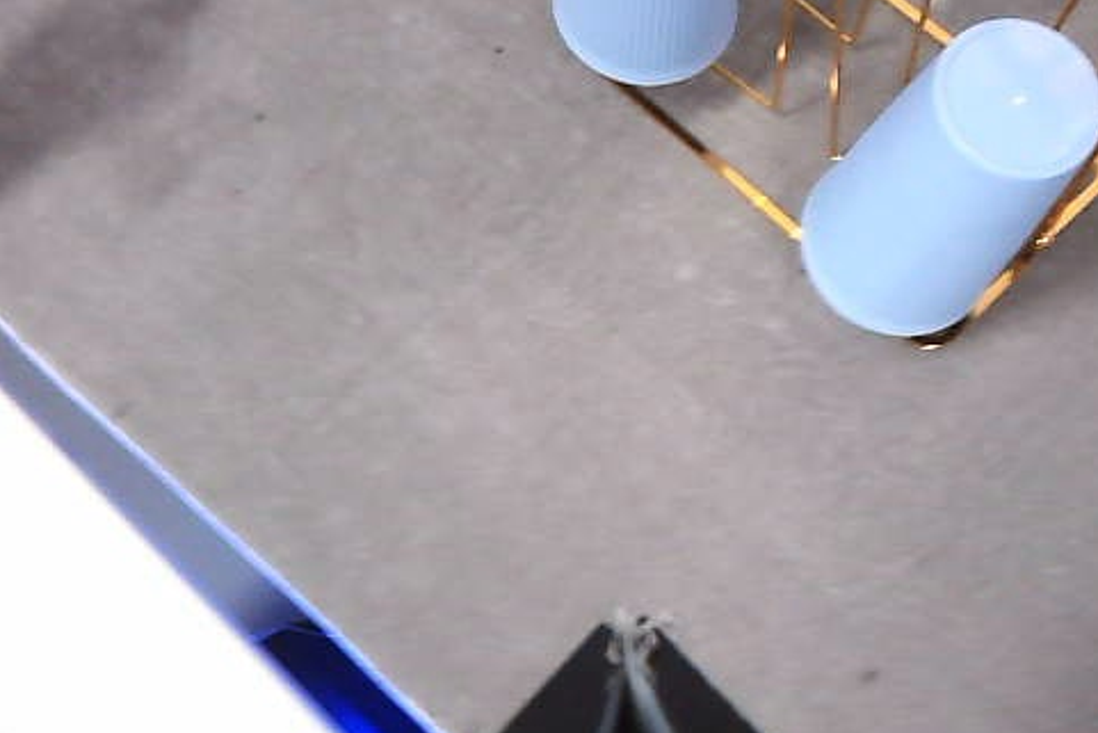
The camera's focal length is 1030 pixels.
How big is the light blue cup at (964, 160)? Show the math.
Actual size ≈ 12.7 cm
Edge pixels: (838, 313), (1065, 39)
Size in the image = √((1065 - 838)² + (313 - 39)²) = 356 px
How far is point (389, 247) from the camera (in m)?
0.483
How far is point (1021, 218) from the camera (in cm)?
33.6
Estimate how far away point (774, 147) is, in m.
0.489
